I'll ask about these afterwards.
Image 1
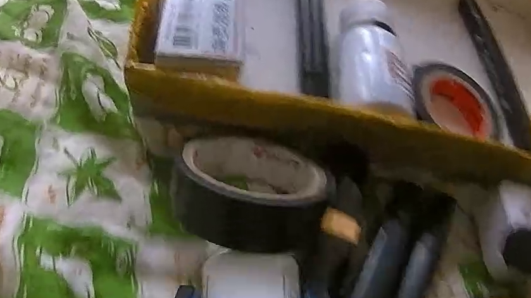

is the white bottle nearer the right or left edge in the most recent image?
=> right
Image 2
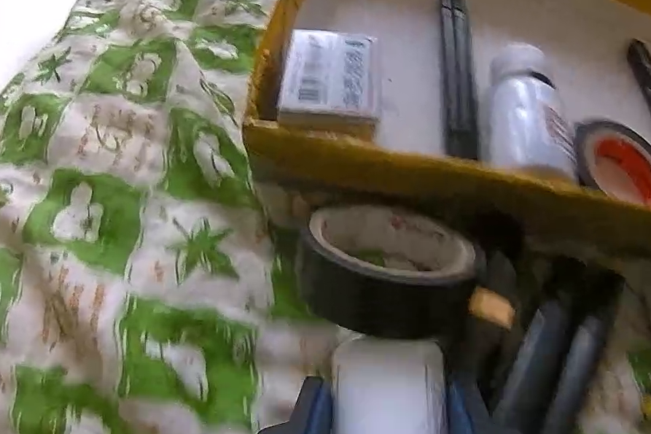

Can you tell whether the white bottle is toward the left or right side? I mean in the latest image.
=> right
